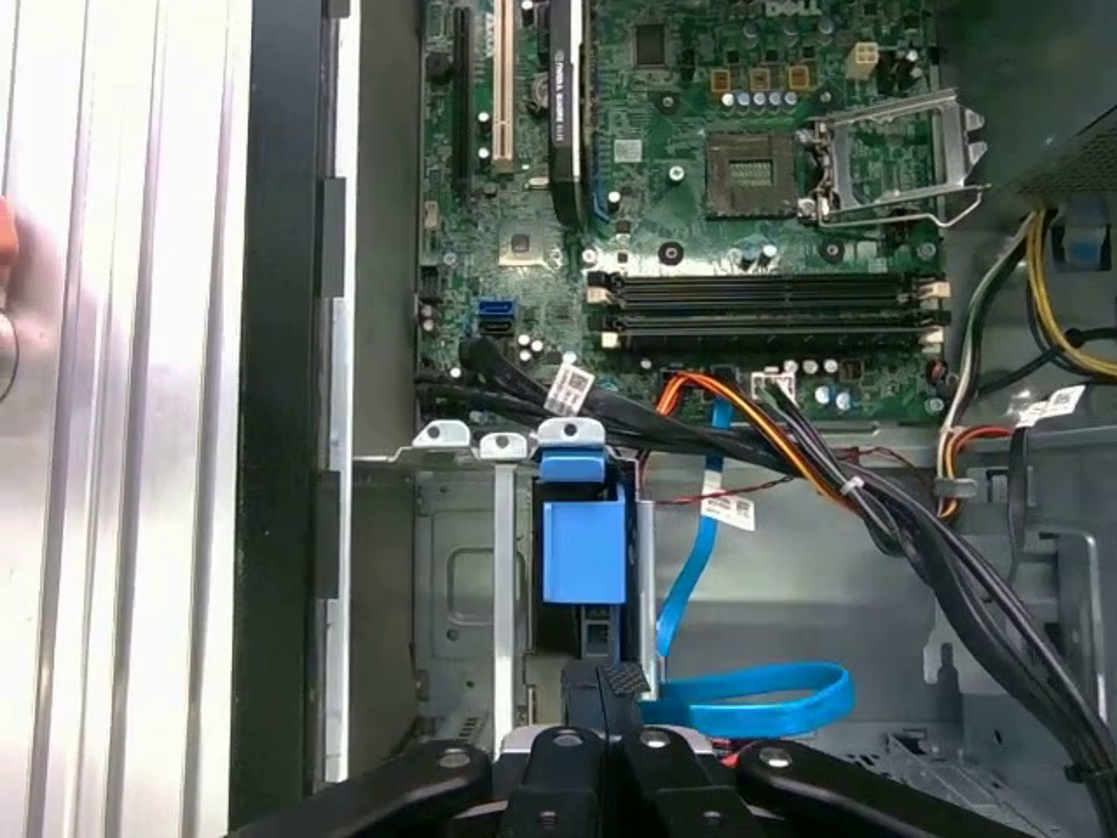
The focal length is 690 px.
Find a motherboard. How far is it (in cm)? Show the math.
Location: (672, 184)
Endpoints: (423, 199), (942, 212)
Span in pixels = √((942 - 423)² + (212 - 199)²) = 519 px
Real span ≈ 24.2 cm
Distance = focal length · real span / span in pixels = 690 · 24.2 / 519 = 32.2 cm
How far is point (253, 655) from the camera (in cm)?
16.8
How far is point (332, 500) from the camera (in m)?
0.176
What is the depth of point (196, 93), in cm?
37.7
